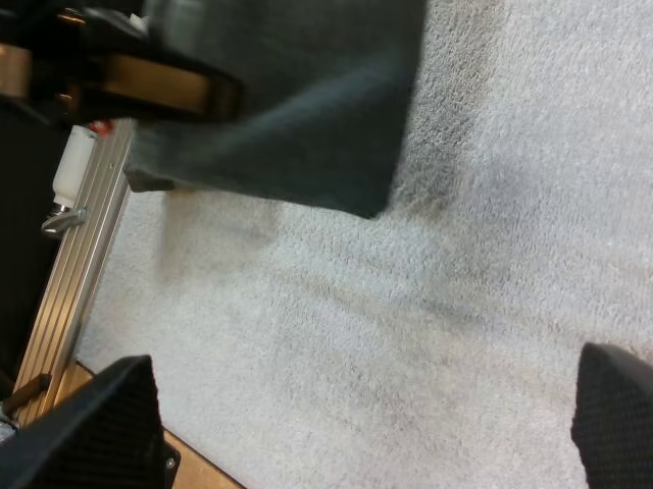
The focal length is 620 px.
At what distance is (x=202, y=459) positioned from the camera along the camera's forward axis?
489 mm

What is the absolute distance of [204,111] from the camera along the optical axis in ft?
0.957

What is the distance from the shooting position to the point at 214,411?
1.608 feet

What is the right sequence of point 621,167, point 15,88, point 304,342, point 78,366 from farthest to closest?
point 78,366 → point 304,342 → point 621,167 → point 15,88

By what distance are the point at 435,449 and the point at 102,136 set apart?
54.1 cm

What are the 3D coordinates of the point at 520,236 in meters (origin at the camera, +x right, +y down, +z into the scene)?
(0.105, -0.010, 0.350)

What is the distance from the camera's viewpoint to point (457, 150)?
0.392 meters

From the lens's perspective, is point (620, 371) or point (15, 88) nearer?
point (620, 371)

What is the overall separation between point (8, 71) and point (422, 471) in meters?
0.290

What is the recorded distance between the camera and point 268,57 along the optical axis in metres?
0.284

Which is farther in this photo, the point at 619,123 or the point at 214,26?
the point at 619,123

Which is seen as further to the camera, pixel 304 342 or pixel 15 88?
pixel 304 342

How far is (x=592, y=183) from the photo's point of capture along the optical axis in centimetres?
33.0

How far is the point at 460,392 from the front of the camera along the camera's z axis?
351 millimetres

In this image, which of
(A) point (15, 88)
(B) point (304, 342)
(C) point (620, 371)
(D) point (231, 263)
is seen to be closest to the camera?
(C) point (620, 371)

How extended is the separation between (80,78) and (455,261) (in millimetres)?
224

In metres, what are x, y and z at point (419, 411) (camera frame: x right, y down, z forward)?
(0.051, 0.092, 0.366)

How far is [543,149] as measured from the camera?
0.353 m

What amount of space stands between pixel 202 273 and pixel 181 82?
279 millimetres

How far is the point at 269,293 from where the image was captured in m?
0.478

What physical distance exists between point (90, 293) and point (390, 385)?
0.409 m

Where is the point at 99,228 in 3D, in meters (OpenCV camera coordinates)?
(-0.251, -0.028, 0.668)

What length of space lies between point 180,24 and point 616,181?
0.228 metres
